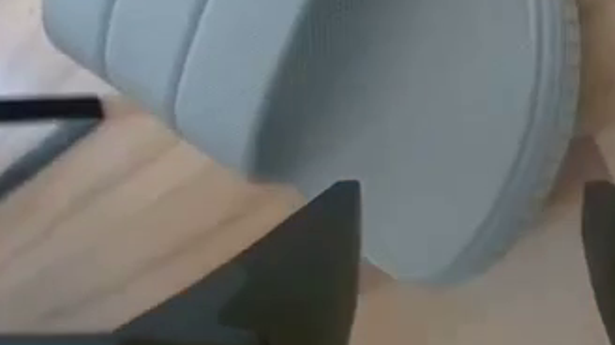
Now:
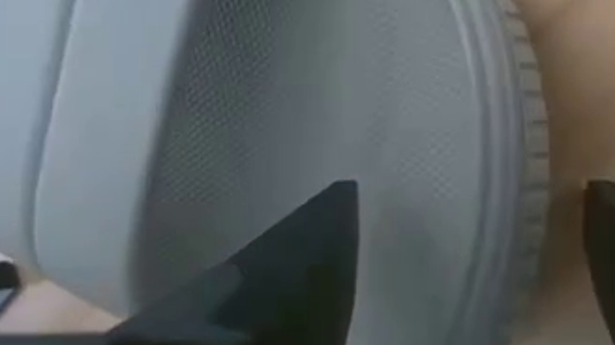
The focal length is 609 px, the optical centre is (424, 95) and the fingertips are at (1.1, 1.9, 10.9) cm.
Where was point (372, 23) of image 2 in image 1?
out of view
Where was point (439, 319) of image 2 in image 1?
[467, 227]
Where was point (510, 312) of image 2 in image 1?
[524, 221]
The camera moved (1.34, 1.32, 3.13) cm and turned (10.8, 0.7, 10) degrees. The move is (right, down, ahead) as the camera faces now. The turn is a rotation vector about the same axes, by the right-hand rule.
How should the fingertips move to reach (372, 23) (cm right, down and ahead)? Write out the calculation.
In image 1: out of view, so can't triangulate
Depth by eye ~ 10.7 cm
Right of the camera = (x - centre x) * depth / focal length = (372 - 424) * 10.7 / 609 = -0.9 cm
Down from the camera = (y - centre y) * depth / focal length = (23 - 95) * 10.7 / 609 = -1.3 cm
Offset = (right, down, depth) - fingertips = (-0.9, -1.3, 10.7) - (1.1, 1.9, 10.9) = (-2.0, -3.2, -0.2) cm
Would closing now pinch that exact spot? no
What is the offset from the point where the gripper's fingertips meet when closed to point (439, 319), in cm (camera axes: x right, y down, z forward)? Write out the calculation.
In image 1: (467, 227)
Lens distortion: small
With the camera's turn undone = (467, 227) rotated by (-10.8, -0.7, -10) degrees = (496, 343)
Parallax in x = 496 - 439 = 57 px
Pixels from centre = 496 - 424 = 72 px
Depth = (focal length * move right - pixels from centre * move ahead) / parallax = (609 * 1.34 - 72 * 3.13) / 57 = (816.06 - 225.36) / 57 = 590.7 / 57 = 10.4 cm
Right of the camera = (x - centre x) * depth / focal length = (439 - 424) * 10.4 / 609 = 0.3 cm
Down from the camera = (y - centre y) * depth / focal length = (319 - 95) * 10.4 / 609 = 3.8 cm
Offset = (right, down, depth) - fingertips = (0.3, 3.8, 10.4) - (1.1, 1.9, 10.9) = (-0.8, 1.9, -0.5) cm
Would closing now pinch that exact spot? maybe
